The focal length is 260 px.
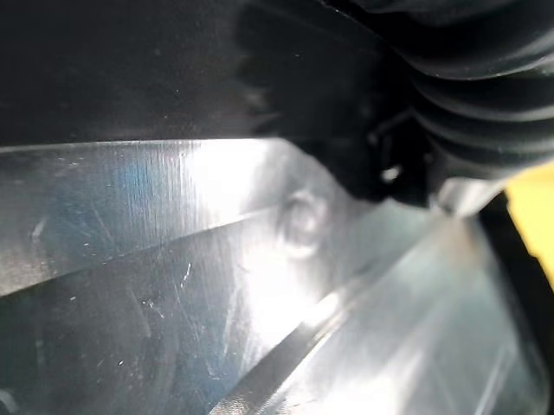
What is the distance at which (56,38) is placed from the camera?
0.042 metres

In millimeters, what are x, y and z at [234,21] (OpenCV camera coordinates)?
(-10, -37, 50)

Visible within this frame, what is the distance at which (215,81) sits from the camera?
2.38 inches

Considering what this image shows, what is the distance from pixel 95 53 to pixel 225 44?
0.077 ft

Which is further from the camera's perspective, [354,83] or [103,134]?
[354,83]

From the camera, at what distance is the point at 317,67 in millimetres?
66

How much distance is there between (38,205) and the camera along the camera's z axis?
46 mm

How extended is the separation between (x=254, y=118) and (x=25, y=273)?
59mm

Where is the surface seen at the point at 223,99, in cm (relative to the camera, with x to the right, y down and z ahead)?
(-1.5, -2.9, 6.5)

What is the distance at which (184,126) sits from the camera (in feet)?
0.208

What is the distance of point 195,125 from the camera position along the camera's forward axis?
0.065 metres

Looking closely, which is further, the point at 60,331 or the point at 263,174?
the point at 263,174

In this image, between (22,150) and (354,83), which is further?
(354,83)

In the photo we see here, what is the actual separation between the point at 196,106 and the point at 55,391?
60mm

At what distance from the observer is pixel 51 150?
0.048 m

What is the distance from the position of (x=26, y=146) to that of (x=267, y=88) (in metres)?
0.051

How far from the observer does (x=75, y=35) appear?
43 millimetres

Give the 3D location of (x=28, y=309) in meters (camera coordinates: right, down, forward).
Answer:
(-0.042, 0.015, 0.042)

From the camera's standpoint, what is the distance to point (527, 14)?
3.7 centimetres
